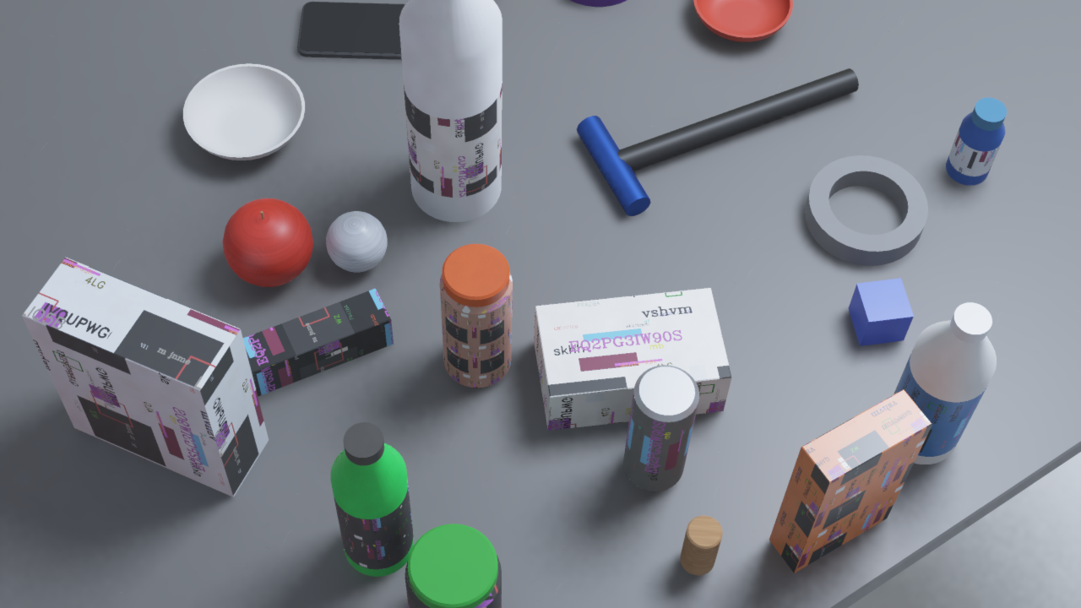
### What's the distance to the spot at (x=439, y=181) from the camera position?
roughly 4.9 feet

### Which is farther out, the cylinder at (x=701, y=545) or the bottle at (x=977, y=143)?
the bottle

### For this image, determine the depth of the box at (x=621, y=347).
roughly 4.5 feet

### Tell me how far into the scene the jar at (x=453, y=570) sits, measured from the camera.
roughly 4.0 feet

